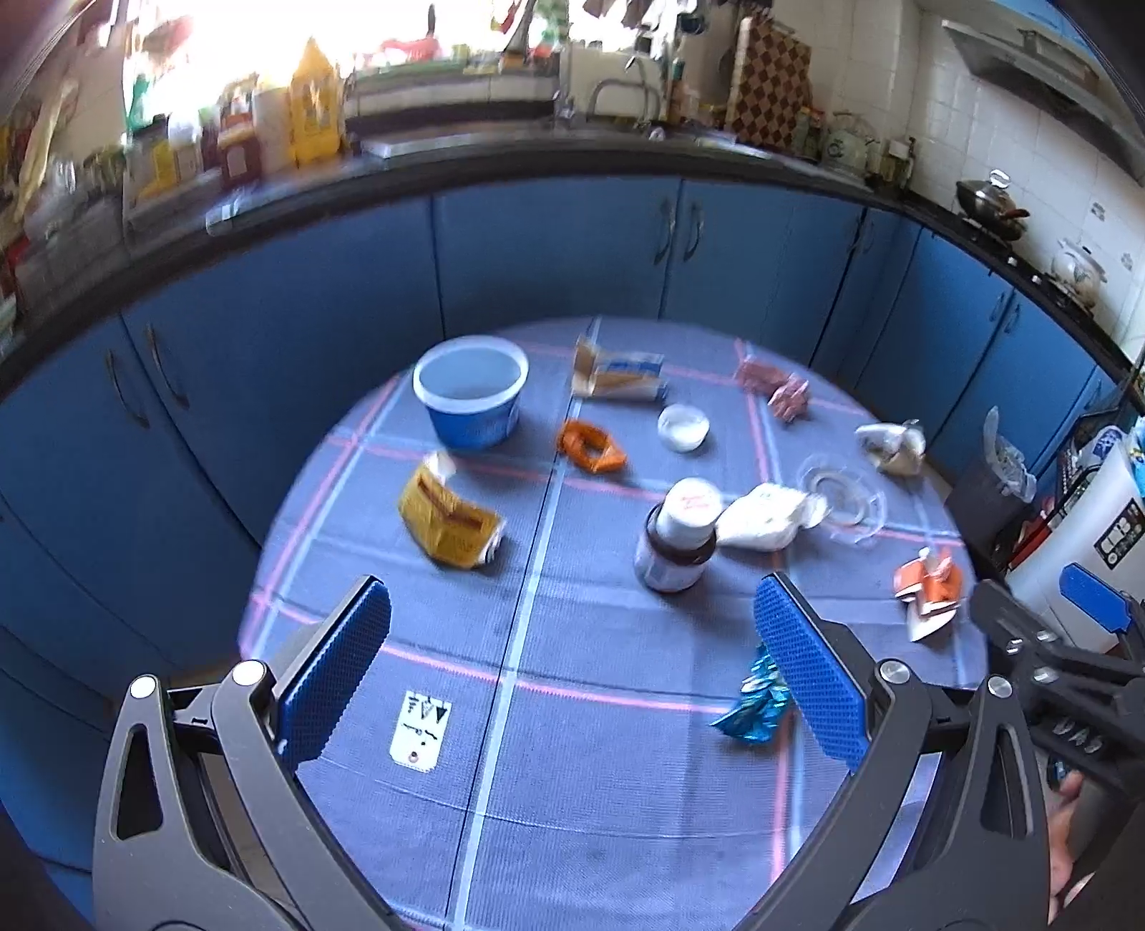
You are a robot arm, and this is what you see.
If the picture were rotated 90 degrees clockwise, would the yellow packet @ (x=455, y=531) appear above or below the teal foil wrapper? above
Relative to the teal foil wrapper, is the camera's pointing error a rightward one? no
Under the convention that brightness falls off with distance from the lens in a depth image, which object shows up more brightly, the blue cup or the teal foil wrapper? the teal foil wrapper
If the two objects were slid sideways until they lined up along the camera's line of sight, which would block the other from view, the white cap @ (x=689, y=512) or the blue cup? the white cap
Placing ten identical items end to end, which would make the shorter row: ten of the white cap @ (x=689, y=512) or the blue cup? the white cap
Would it be wrong to call the white cap @ (x=689, y=512) the larger one compared with the blue cup? yes
